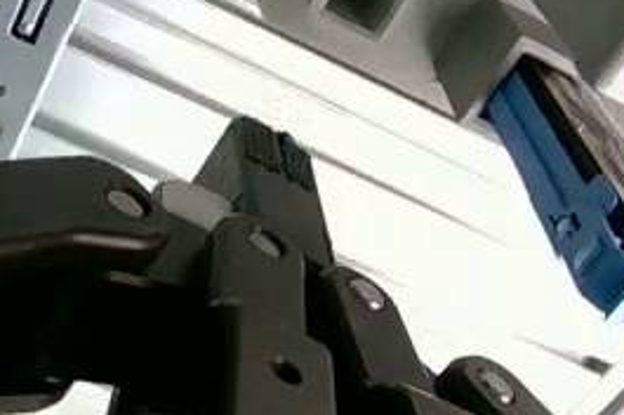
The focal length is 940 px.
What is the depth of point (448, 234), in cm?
41.3
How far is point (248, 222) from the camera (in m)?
0.124
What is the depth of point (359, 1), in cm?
32.9
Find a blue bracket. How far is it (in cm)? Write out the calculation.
Position in the image: (573, 203)
Endpoints: (537, 212), (604, 176)
Size in the image = √((604 - 537)² + (212 - 176)²) = 76 px
Physical size ≈ 2.2 cm
Depth = focal length × physical size / size in the image = 940 × 2.2 / 76 = 27.2 cm
